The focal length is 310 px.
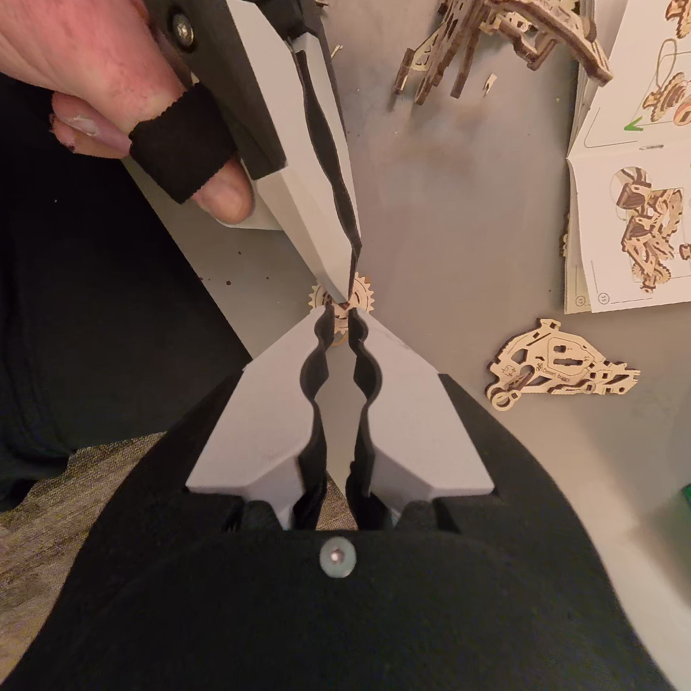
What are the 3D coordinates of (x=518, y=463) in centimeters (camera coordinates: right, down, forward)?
(3.8, 2.6, 7.0)

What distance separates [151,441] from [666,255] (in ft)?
3.786

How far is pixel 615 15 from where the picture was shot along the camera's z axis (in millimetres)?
147

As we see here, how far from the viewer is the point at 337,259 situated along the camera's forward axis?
13.2cm

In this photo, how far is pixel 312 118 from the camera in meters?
0.127

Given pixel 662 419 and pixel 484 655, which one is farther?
pixel 662 419

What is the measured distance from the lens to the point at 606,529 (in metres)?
0.238

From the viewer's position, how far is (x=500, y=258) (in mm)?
186

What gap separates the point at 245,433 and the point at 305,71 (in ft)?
0.435

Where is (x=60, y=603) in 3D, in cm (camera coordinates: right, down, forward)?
(-4.3, 3.9, 4.7)

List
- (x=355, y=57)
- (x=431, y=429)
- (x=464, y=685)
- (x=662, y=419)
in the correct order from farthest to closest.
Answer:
(x=662, y=419), (x=355, y=57), (x=431, y=429), (x=464, y=685)

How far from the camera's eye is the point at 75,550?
104.3 centimetres

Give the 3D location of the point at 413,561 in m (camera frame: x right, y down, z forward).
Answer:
(0.011, 0.034, 0.050)

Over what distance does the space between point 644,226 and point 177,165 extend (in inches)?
9.13

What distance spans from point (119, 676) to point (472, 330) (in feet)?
0.652

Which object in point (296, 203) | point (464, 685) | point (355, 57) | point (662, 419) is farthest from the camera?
point (662, 419)

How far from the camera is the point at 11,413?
21.4 cm

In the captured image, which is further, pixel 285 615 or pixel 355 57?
pixel 355 57

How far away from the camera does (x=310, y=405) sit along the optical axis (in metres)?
0.083

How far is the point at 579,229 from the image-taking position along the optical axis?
0.563 feet

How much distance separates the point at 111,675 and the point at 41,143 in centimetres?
24.4

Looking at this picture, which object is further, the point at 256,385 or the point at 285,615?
the point at 256,385

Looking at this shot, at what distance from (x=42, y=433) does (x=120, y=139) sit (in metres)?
0.229
